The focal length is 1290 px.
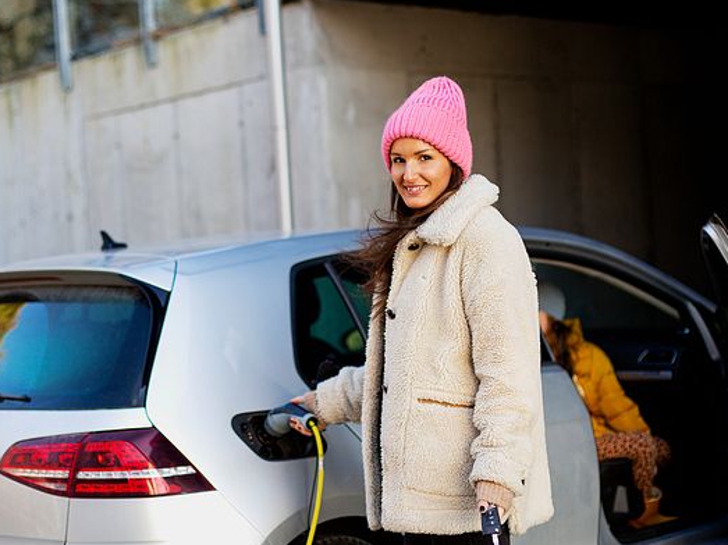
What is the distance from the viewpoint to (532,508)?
3130 mm

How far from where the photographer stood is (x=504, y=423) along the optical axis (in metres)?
2.92

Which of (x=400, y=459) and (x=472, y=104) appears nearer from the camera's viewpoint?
(x=400, y=459)

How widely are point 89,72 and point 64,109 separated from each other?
502 millimetres

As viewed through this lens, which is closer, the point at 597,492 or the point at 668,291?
the point at 597,492

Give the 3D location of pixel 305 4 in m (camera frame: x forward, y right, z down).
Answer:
(8.72, -0.40, -1.82)

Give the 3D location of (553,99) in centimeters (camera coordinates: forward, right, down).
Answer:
(1027, 150, -138)

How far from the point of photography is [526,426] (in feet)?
9.75

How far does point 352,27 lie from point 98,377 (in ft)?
18.8

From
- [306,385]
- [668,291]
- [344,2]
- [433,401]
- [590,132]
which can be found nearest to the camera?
[433,401]

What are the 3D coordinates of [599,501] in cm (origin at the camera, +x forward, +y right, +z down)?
(403, 73, 71)

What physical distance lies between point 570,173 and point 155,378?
7337 mm

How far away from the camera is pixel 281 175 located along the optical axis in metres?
8.62

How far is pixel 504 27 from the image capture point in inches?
389

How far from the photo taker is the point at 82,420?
3411mm

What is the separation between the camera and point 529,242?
4.33 metres

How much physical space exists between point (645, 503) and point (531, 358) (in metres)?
2.25

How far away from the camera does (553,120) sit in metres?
10.3

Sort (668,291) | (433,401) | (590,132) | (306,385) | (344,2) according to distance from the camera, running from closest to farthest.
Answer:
(433,401) → (306,385) → (668,291) → (344,2) → (590,132)

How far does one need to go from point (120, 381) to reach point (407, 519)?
36.0 inches

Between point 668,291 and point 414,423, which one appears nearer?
point 414,423

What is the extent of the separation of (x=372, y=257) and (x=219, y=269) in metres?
0.65

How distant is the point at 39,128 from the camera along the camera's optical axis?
444 inches
